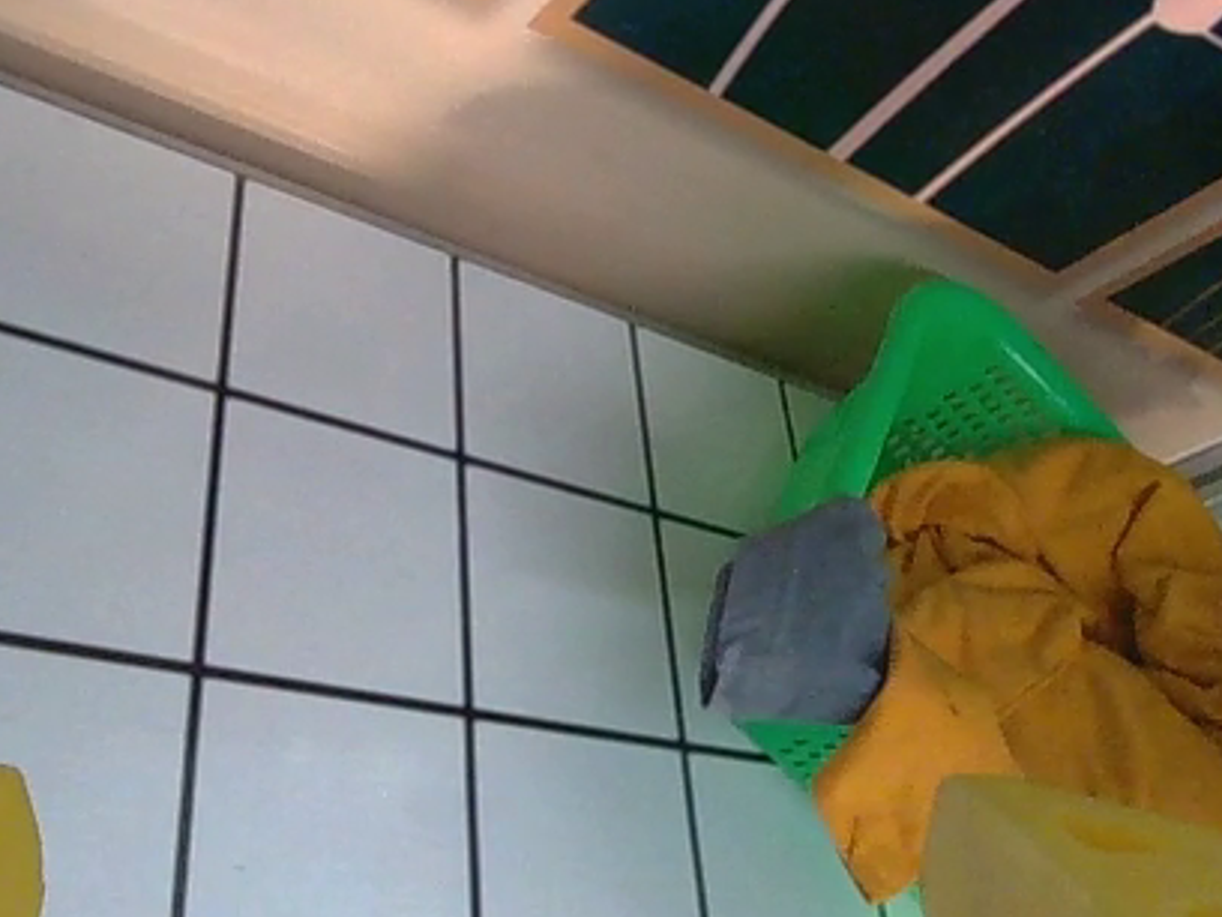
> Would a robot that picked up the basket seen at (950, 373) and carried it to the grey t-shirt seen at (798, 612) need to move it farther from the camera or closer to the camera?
closer
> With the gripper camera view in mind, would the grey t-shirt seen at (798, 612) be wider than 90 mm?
no
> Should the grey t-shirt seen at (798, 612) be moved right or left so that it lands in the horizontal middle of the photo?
left
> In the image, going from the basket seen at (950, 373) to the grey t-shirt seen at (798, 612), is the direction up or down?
down
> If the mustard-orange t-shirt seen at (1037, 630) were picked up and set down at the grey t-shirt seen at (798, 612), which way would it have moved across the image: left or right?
left
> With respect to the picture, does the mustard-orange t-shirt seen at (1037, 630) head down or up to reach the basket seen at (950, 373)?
up
